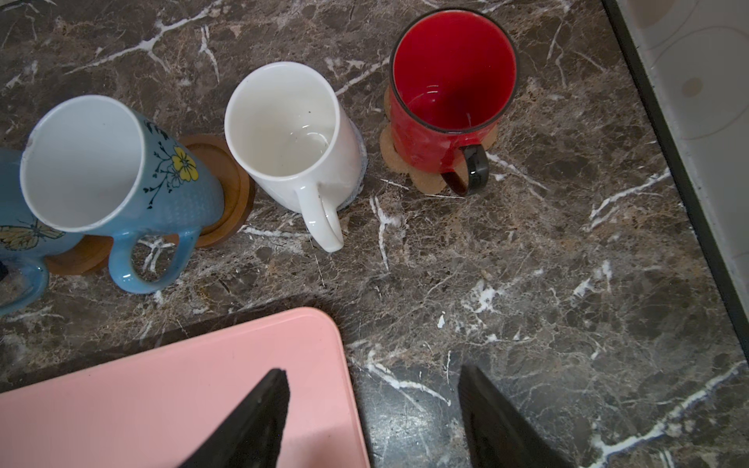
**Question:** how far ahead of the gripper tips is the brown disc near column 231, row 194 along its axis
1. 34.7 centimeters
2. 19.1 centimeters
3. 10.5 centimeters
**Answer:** 2. 19.1 centimeters

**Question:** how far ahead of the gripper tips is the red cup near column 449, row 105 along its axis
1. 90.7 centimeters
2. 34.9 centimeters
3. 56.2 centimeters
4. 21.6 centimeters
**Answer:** 4. 21.6 centimeters

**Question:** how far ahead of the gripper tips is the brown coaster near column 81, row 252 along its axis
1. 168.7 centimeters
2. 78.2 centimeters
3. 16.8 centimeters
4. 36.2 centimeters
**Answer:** 3. 16.8 centimeters

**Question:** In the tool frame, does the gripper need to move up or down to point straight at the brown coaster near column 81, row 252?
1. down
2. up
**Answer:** 1. down

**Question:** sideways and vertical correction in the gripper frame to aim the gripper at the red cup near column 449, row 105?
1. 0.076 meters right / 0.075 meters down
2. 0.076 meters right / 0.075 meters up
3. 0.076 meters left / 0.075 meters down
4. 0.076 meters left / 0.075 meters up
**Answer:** 2. 0.076 meters right / 0.075 meters up

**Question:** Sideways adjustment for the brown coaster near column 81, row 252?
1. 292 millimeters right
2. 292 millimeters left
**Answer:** 2. 292 millimeters left

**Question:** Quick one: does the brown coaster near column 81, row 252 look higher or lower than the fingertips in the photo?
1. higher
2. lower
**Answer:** 1. higher

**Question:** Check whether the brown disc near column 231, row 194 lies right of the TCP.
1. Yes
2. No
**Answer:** 2. No

